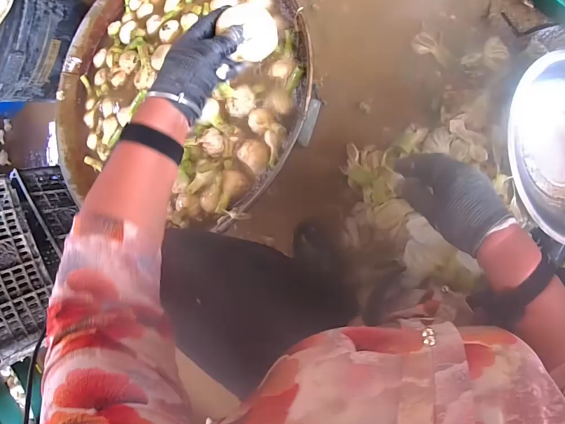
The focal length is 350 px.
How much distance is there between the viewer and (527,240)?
28.4 centimetres

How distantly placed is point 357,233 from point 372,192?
115 millimetres

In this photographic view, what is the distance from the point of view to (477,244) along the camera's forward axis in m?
0.300

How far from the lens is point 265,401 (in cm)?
22.5

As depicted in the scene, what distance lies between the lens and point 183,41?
0.339 m

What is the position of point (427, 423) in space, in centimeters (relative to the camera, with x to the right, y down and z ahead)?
(8.9, 12.9, 17.2)

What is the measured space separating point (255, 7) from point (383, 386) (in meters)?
0.406

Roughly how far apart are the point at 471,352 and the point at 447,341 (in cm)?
2.4

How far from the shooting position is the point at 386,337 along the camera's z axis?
262 millimetres

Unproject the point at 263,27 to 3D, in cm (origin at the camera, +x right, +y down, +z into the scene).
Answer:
(-2.3, -21.6, 36.7)

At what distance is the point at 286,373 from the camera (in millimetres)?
251

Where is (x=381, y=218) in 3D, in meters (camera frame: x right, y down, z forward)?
(0.177, 0.011, 0.606)

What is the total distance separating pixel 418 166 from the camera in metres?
0.356

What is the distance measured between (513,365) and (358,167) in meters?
0.502

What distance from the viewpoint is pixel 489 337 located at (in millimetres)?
231

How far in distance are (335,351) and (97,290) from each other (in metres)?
0.200

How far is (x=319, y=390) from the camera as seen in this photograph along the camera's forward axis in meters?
0.213

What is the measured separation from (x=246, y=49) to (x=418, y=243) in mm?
375
